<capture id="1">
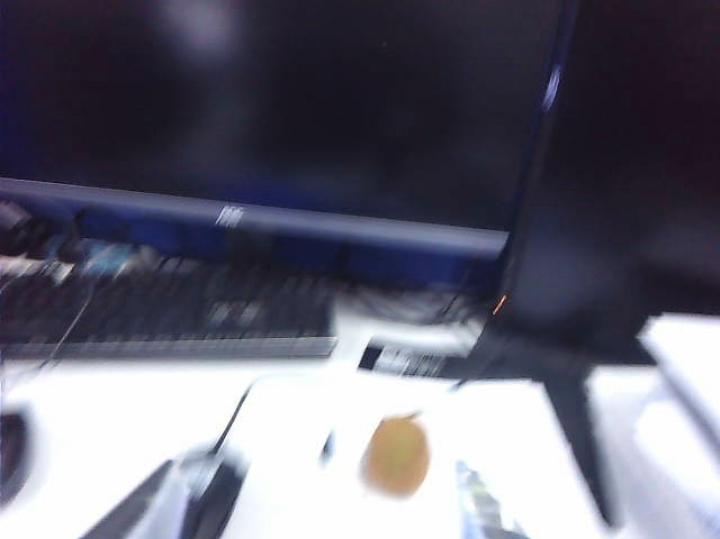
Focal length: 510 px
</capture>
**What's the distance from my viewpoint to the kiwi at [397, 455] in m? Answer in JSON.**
{"result_m": 0.39}

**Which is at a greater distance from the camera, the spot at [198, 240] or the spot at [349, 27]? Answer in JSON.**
{"result": "spot at [198, 240]"}

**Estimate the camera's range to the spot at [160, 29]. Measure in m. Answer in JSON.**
{"result_m": 0.46}

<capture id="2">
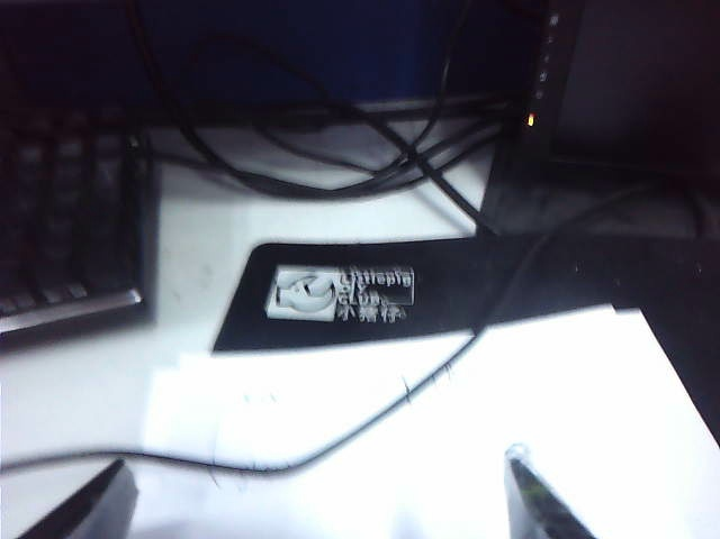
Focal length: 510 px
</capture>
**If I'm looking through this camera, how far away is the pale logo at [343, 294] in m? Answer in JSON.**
{"result_m": 0.26}

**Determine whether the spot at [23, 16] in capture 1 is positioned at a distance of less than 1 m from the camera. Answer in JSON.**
{"result": true}

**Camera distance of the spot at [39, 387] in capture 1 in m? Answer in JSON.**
{"result_m": 0.50}

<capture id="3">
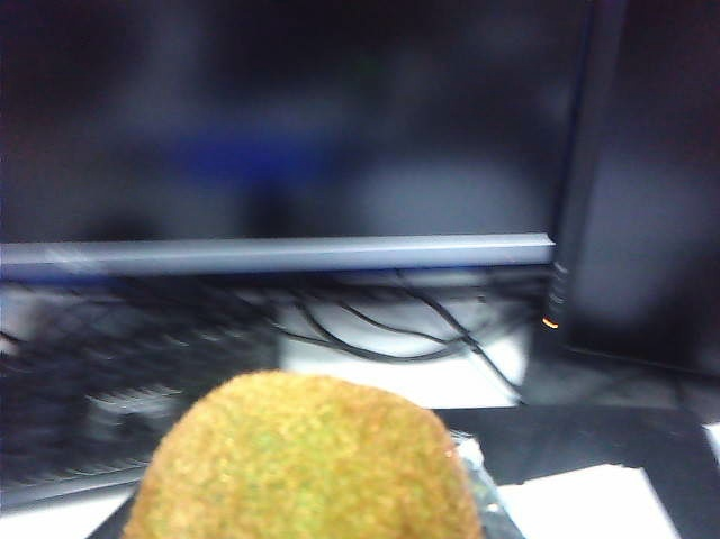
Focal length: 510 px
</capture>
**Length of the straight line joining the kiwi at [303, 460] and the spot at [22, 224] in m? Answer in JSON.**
{"result_m": 0.33}

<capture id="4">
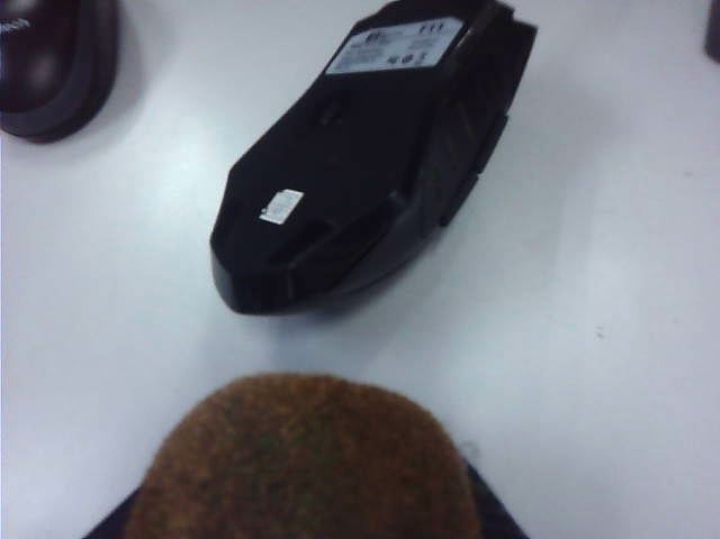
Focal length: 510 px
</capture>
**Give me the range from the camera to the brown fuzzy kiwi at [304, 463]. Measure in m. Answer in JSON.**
{"result_m": 0.08}

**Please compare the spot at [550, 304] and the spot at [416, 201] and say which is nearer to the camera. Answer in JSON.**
{"result": "spot at [416, 201]"}

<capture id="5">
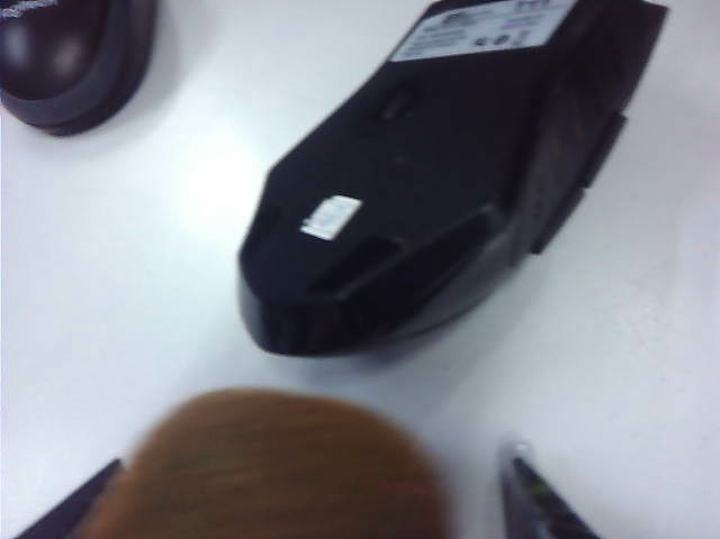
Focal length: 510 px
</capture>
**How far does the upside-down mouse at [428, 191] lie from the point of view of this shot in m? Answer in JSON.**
{"result_m": 0.09}

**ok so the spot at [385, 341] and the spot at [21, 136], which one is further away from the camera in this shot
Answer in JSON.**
{"result": "spot at [21, 136]"}

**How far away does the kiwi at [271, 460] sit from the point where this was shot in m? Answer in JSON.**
{"result_m": 0.06}

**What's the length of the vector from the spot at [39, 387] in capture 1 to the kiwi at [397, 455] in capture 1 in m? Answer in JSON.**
{"result_m": 0.36}

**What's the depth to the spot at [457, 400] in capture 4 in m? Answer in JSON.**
{"result_m": 0.13}

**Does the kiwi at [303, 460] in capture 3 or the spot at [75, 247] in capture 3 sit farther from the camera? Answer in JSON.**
{"result": "spot at [75, 247] in capture 3"}

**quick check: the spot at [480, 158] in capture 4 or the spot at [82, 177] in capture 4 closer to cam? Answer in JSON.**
{"result": "spot at [480, 158] in capture 4"}

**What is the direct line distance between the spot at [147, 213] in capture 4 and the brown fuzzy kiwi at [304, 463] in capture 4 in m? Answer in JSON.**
{"result_m": 0.14}

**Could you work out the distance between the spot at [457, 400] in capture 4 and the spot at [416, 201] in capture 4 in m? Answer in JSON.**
{"result_m": 0.05}

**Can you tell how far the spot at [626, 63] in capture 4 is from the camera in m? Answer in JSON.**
{"result_m": 0.19}

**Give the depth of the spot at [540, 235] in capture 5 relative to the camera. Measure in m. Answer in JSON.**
{"result_m": 0.10}

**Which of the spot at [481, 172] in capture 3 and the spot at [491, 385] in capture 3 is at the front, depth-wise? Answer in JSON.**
{"result": "spot at [481, 172] in capture 3"}

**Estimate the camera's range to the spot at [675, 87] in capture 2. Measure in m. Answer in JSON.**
{"result_m": 0.24}

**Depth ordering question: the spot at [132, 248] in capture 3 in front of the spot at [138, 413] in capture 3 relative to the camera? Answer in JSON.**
{"result": true}

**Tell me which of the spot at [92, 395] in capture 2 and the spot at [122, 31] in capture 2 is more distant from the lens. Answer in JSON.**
{"result": "spot at [122, 31] in capture 2"}

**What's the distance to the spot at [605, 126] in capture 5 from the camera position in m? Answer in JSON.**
{"result_m": 0.10}

